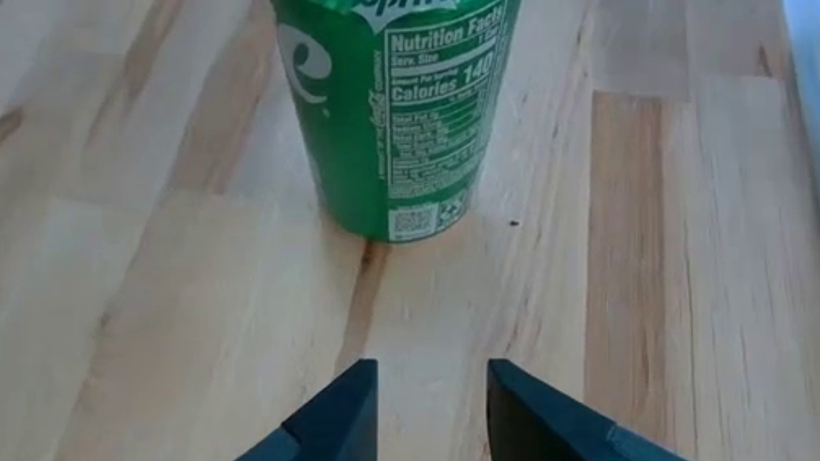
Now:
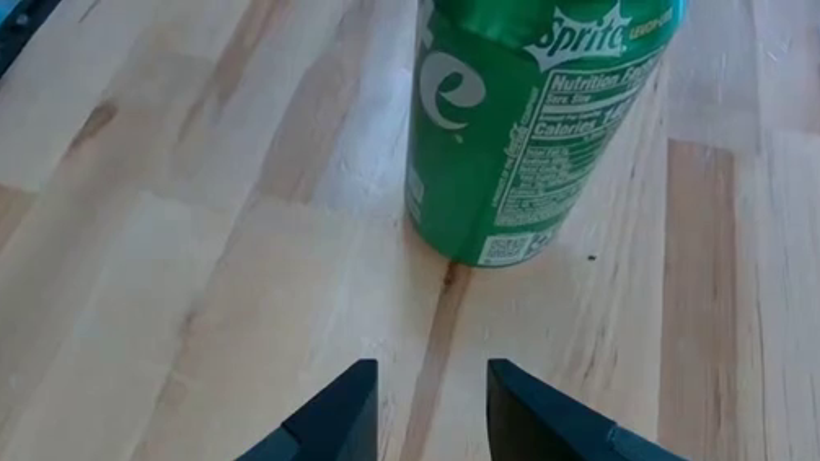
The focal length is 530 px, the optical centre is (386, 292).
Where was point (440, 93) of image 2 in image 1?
[297, 67]
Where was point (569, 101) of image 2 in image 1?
[417, 62]
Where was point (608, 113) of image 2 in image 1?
[468, 70]
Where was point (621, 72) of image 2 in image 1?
[464, 25]
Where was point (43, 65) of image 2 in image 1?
out of view
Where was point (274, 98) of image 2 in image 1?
[185, 88]
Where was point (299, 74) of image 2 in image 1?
[209, 61]
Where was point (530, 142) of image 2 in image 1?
[393, 109]
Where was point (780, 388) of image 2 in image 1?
[709, 340]
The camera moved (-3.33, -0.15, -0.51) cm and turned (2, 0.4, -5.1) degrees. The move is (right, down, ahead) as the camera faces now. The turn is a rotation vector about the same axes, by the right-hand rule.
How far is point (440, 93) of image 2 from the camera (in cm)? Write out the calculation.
Match in image 1: (297, 67)
Lens distortion: small
Without the rotation = (297, 67) rotated by (-2, -0.4, 5.1) degrees = (314, 81)
Disparity in x = 314 - 440 = -126 px
Pixels from centre = 314 - 386 = -72 px
Depth = (focal length · move right - pixels from centre · move ahead) / disparity = (530 · (-3.33) - (-72) · (-0.51)) / (-126) = (-1764.9 - 36.72) / (-126) = -1801.62 / (-126) = 14.3 cm
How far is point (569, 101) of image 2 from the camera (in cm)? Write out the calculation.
Match in image 1: (417, 62)
Lens distortion: small
Without the rotation = (417, 62) rotated by (-2, -0.4, 5.1) degrees = (432, 87)
Disparity in x = 432 - 569 = -137 px
Pixels from centre = 432 - 386 = 46 px
Depth = (focal length · move right - pixels from centre · move ahead) / disparity = (530 · (-3.33) - 46 · (-0.51)) / (-137) = (-1764.9 - (-23.46)) / (-137) = -1741.44 / (-137) = 12.7 cm
